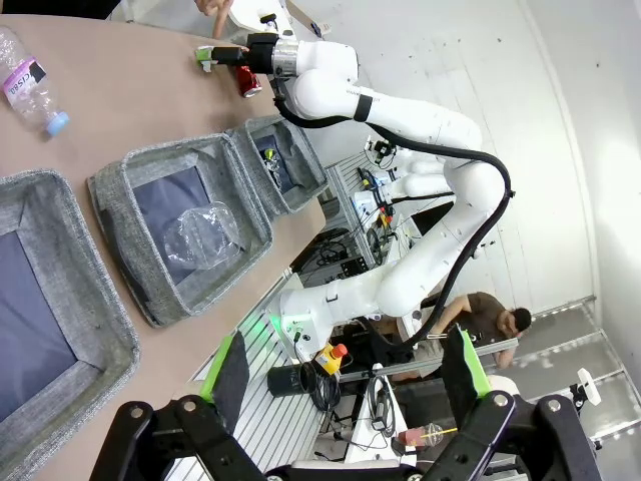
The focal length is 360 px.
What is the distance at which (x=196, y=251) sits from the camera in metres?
0.527

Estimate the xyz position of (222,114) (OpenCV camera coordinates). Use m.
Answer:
(-0.225, -0.295, 0.751)

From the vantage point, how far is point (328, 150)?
352.5 cm

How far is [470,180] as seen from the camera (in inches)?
27.35

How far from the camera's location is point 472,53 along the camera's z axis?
9.291ft

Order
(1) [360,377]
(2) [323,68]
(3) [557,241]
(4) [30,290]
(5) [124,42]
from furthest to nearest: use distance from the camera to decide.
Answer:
(3) [557,241]
(1) [360,377]
(2) [323,68]
(5) [124,42]
(4) [30,290]

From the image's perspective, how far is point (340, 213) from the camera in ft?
6.716

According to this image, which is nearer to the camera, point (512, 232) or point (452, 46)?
point (452, 46)

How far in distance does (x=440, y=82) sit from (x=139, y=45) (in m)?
3.086

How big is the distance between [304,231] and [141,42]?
62.1 cm

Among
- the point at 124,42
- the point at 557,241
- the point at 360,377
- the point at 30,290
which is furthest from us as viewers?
the point at 557,241

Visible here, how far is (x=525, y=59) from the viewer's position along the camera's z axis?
105.58 inches

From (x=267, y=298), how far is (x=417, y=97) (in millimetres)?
2825

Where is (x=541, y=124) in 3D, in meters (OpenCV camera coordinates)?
(2.039, -1.148, 2.843)

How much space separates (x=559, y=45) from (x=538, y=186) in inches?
54.16

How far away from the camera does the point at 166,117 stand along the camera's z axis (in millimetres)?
579

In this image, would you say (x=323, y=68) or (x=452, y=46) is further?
(x=452, y=46)

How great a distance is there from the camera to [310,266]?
2444mm

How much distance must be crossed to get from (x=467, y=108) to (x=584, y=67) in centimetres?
121.7

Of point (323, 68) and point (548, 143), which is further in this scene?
point (548, 143)

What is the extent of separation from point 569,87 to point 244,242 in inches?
126.13

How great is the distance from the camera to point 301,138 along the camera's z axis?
947mm

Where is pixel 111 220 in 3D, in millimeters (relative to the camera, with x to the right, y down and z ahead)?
(-263, -33, 396)
